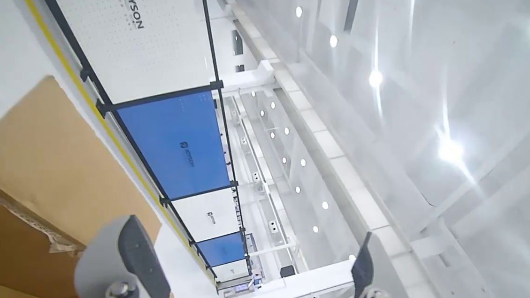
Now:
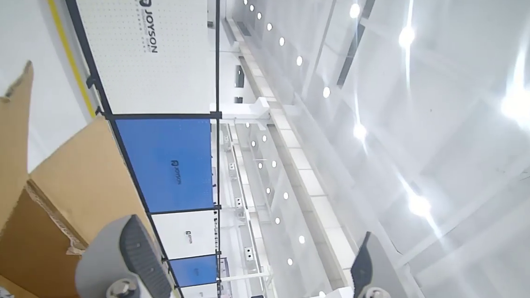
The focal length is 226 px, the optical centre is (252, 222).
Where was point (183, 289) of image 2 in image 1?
[214, 268]
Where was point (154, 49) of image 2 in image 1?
[139, 25]
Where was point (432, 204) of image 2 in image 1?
[464, 149]
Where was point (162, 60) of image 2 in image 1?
[150, 35]
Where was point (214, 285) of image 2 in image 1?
[243, 261]
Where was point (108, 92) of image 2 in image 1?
[104, 82]
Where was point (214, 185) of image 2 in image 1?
[228, 163]
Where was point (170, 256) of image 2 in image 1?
[196, 239]
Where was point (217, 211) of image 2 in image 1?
[235, 188]
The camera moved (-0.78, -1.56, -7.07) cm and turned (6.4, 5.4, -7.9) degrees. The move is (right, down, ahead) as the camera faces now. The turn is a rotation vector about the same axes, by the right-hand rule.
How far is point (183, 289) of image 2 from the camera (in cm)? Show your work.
In image 1: (214, 268)
Lens distortion: small
Without the rotation = (214, 268) rotated by (-6.4, -5.4, 7.9) degrees = (182, 289)
Parallax in x = 182 - 183 = -1 px, too small to triangulate
Depth by eye ≈ 530.4 cm
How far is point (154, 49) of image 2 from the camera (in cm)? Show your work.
In image 1: (139, 25)
Lens distortion: too large to triangulate
Depth by eye ≈ 174.6 cm
